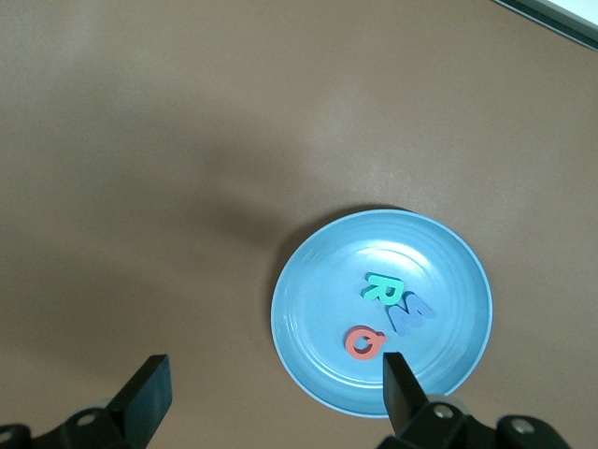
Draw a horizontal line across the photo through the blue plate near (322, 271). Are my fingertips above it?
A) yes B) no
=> B
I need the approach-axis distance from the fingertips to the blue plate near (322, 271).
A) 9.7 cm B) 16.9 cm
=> B
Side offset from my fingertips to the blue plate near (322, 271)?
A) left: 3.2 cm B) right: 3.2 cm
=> B
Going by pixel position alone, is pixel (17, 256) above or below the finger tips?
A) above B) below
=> A
